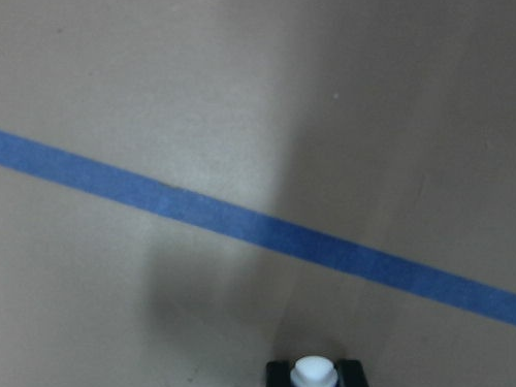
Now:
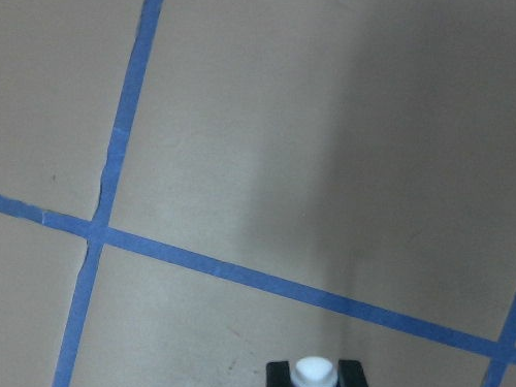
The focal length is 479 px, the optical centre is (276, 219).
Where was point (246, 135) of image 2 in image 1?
out of view
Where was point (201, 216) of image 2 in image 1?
[129, 93]
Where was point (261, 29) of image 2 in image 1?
out of view
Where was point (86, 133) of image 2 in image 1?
out of view
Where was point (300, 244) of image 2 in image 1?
[326, 155]
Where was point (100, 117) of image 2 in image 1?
out of view
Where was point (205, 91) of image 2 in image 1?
out of view
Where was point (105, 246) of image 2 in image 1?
out of view
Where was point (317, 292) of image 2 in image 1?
[352, 248]
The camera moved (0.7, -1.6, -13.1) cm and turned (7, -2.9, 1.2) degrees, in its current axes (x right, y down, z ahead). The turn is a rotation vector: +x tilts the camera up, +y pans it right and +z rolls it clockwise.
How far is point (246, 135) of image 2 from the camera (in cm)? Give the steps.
Match in image 1: out of view, so can't triangulate
Estimated depth ~ 26.1 cm
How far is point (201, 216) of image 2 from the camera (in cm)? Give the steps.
Match in image 1: (129, 93)
Lens distortion: small
Without the rotation = (129, 93) rotated by (-7, 2.9, -1.2) degrees = (156, 158)
Parallax in y = 158 - 216 = -58 px
Pixels from centre = 158 - 219 = -61 px
Depth = (focal length * move down - pixels from centre * move ahead) / parallax = (479 * (-1.6) - (-61) * (-13.1)) / (-58) = (-766.4 - 799.1) / (-58) = -1565.5 / (-58) = 27.0 cm
